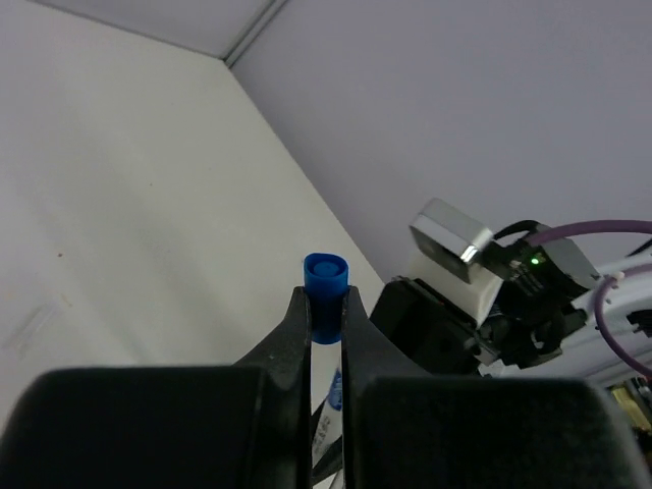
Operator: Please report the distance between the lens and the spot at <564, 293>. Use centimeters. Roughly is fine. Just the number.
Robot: 27
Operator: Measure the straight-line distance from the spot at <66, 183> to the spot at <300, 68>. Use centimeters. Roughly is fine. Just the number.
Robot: 61
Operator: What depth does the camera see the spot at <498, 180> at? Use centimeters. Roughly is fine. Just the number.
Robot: 78
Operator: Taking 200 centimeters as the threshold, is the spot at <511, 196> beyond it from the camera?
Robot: no
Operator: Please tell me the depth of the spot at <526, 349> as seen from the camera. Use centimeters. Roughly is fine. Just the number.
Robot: 33
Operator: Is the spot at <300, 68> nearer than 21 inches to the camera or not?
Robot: no
